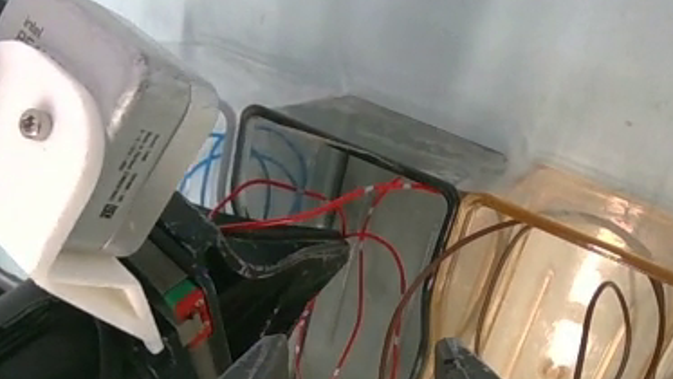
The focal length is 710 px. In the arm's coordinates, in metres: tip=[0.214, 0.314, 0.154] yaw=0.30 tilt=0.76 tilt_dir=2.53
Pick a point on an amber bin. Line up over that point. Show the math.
Amber bin: at (515, 291)
Where the gripper would land: (549, 215)
Error right in the image: about -0.012 m
Error up in the image: about -0.032 m
Image right, in the arm's axes = (cos(yaw), sin(yaw)) = (cos(0.30), sin(0.30)) = (0.955, 0.296)
Image up, in the arm's axes = (-sin(yaw), cos(yaw)) = (-0.296, 0.955)
Move = error right * image right + error up * image up = -0.012 * (0.955, 0.296) + (-0.032) * (-0.296, 0.955) = (-0.002, -0.034) m
Target = tip + move = (0.214, 0.314) + (-0.002, -0.034) = (0.212, 0.280) m
Length of the move = sqrt((-0.002)^2 + (-0.034)^2) = 0.034 m
Lined up already (within 0.02 m)? 0.034 >= 0.02, so no
